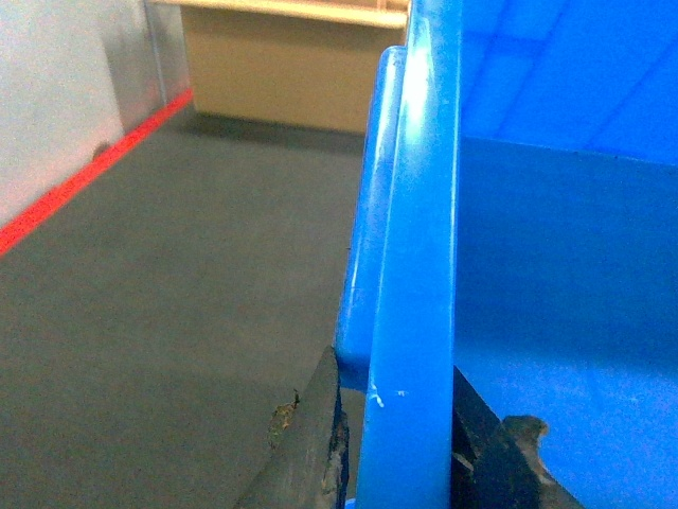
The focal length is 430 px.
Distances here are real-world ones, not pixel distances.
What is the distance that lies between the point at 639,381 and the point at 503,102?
0.612 ft

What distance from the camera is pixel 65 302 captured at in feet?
1.73

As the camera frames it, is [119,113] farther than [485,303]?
Yes

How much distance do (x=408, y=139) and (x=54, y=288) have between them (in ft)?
1.96

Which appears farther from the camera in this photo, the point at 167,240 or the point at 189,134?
the point at 189,134

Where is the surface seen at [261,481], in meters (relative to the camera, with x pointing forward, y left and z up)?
(0.069, 0.014, -0.035)

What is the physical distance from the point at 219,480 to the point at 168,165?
0.68 metres

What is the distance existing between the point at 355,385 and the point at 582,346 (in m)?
0.21

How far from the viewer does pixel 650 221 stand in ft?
0.93

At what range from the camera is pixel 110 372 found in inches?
17.59

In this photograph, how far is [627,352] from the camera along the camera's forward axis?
249 mm

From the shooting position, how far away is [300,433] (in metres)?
0.08

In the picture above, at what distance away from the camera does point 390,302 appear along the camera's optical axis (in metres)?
0.08

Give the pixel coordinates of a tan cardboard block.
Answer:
[277, 64]

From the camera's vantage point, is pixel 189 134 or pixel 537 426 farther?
pixel 189 134

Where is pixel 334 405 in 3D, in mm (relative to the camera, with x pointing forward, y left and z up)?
(85, 3, -28)

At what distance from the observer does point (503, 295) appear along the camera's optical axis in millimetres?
262

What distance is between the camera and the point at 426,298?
0.259 ft
